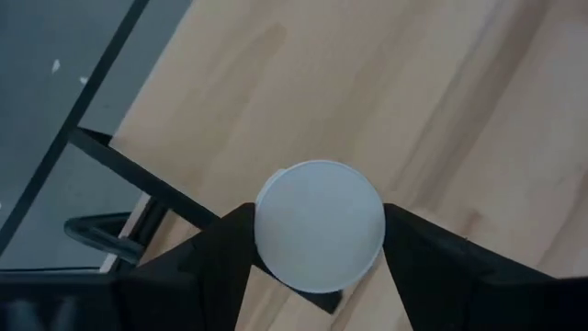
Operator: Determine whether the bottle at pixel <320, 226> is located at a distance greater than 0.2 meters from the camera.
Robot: no
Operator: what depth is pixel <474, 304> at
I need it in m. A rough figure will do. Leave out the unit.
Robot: 0.06
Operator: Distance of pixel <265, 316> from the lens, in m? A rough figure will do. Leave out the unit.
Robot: 0.34
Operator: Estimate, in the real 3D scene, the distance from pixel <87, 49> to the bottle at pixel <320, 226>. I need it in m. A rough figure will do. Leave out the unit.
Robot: 1.70
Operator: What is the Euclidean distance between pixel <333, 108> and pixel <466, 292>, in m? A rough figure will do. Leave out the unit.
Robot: 0.15
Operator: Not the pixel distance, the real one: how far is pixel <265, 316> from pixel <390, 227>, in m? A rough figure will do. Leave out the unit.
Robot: 0.29
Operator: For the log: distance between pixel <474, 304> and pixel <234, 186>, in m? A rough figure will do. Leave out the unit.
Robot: 0.17
